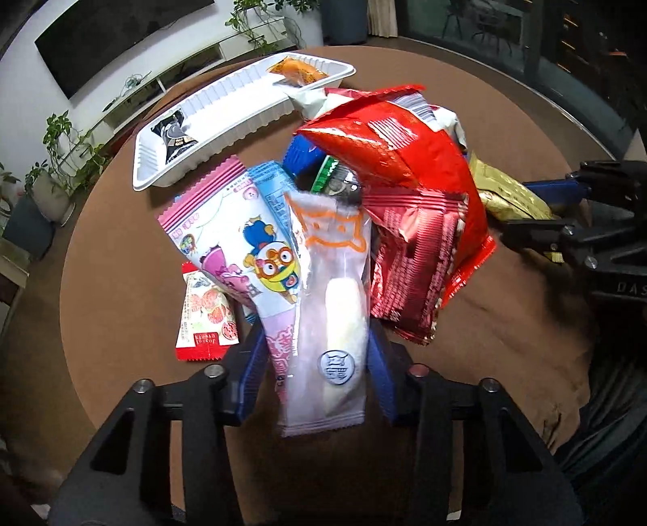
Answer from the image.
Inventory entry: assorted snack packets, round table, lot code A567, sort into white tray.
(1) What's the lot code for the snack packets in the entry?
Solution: The lot code is A567.
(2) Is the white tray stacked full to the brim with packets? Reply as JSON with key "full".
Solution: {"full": false}
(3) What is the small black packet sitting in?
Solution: It's in the white tray, at the end nearer the plants.
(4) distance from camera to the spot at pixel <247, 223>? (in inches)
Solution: 3.8 in
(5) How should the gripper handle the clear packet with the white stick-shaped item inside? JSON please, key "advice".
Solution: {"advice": "Grip it lightly, preferably by the flat sealed end, so the contents don't get crushed."}
